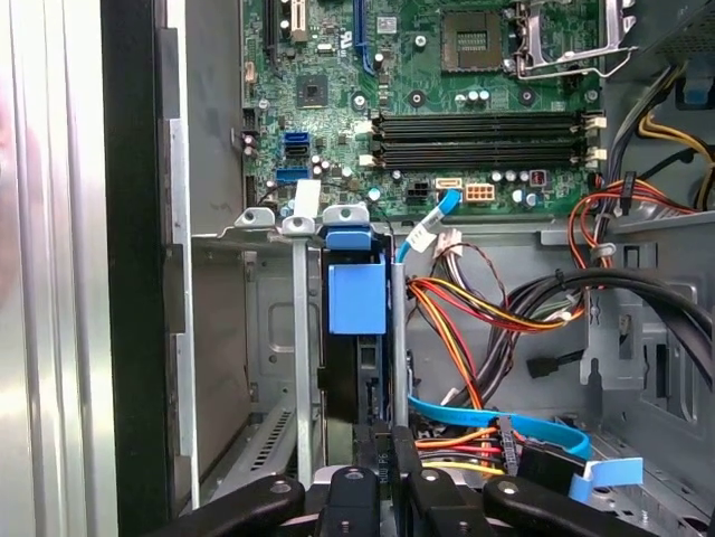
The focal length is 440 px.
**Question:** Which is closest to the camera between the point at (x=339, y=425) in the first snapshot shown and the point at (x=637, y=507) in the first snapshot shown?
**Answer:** The point at (x=339, y=425) in the first snapshot shown.

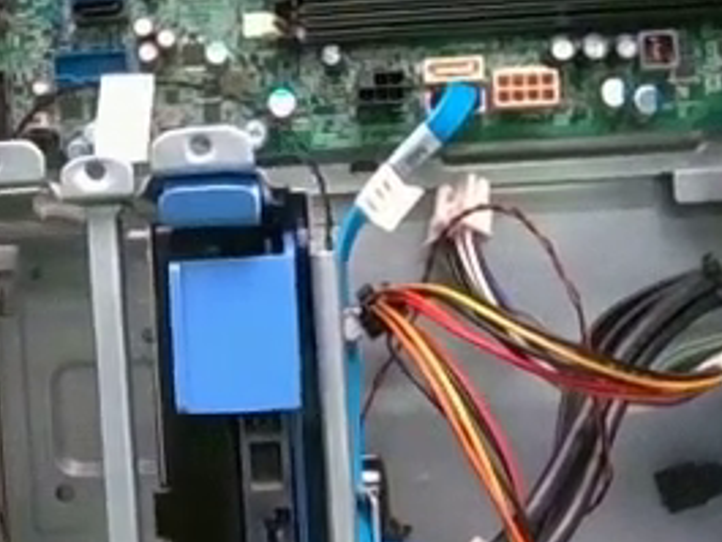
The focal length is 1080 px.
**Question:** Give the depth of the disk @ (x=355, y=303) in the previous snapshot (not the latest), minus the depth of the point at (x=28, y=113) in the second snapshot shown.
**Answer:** -150 mm.

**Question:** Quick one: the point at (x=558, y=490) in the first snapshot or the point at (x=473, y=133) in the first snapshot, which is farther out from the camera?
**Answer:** The point at (x=473, y=133) in the first snapshot.

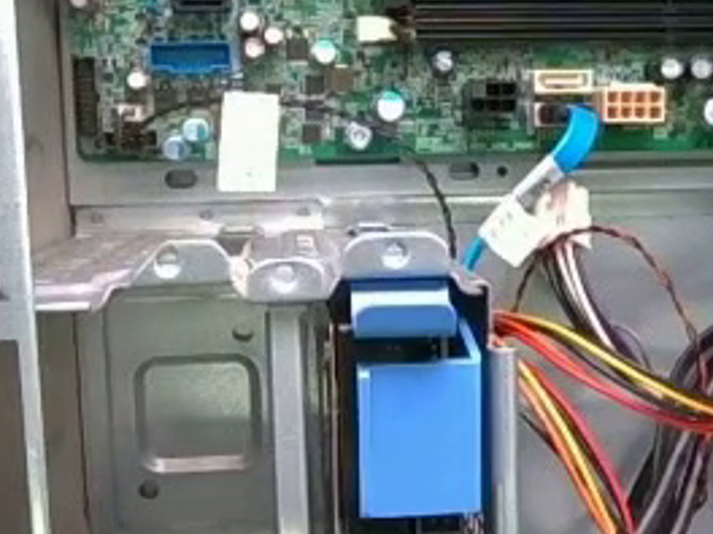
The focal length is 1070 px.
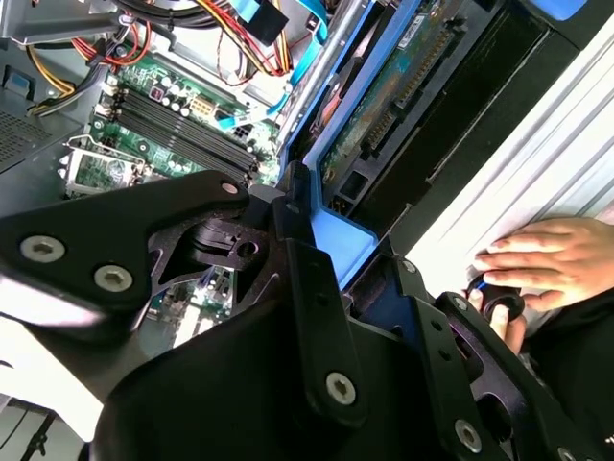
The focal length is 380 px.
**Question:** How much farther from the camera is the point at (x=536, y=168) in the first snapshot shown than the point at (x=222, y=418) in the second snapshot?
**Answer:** 116 mm.

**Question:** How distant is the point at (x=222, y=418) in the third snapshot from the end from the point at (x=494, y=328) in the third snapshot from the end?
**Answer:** Approximately 105 mm.

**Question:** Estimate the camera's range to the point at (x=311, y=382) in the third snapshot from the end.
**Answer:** Approximately 194 mm.

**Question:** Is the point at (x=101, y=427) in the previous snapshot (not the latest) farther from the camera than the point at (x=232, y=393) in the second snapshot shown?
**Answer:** Yes.

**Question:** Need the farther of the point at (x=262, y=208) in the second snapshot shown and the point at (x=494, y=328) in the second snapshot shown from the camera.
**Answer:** The point at (x=494, y=328) in the second snapshot shown.

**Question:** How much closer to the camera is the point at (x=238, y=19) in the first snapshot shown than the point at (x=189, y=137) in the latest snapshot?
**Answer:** 54 mm.

